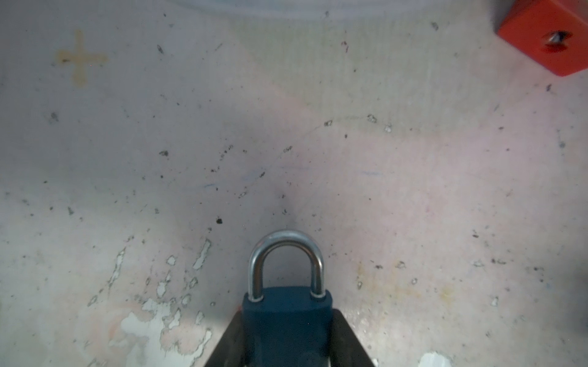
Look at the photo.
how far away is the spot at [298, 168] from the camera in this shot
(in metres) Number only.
0.103
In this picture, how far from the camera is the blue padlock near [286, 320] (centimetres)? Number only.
8.0
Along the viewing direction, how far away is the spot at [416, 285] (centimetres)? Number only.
10.7
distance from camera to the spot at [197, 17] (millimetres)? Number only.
98
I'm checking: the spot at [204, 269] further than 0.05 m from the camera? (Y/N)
Y
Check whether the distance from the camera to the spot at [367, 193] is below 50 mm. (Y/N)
N
